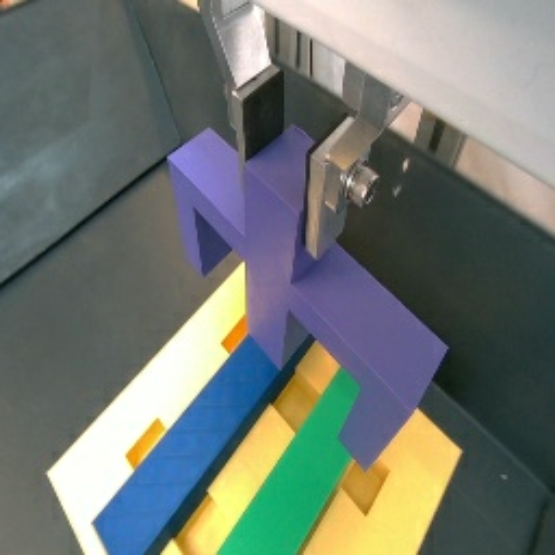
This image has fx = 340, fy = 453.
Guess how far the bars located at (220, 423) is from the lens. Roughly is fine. 10 inches.
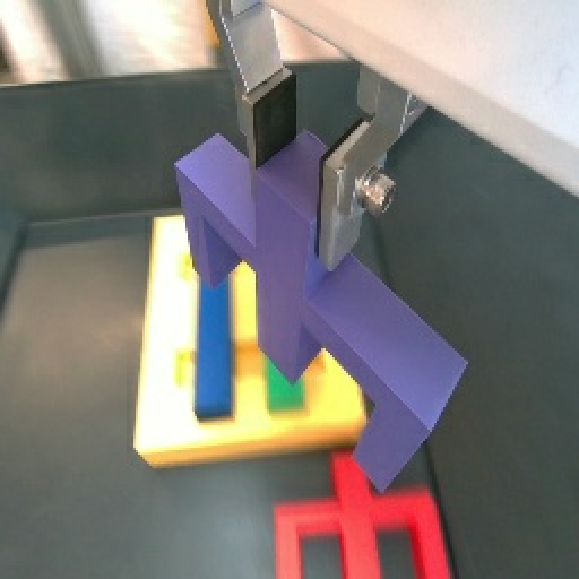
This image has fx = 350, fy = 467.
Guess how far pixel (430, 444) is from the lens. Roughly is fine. 15 inches.
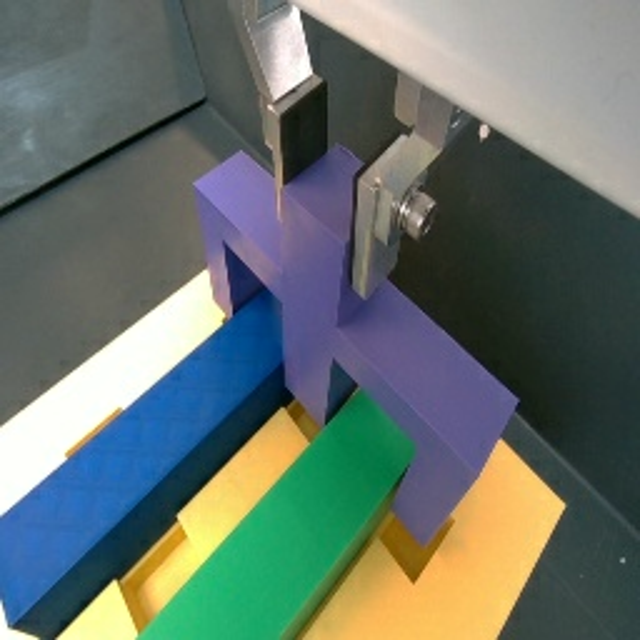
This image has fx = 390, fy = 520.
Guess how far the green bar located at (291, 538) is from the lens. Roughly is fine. 6 inches.
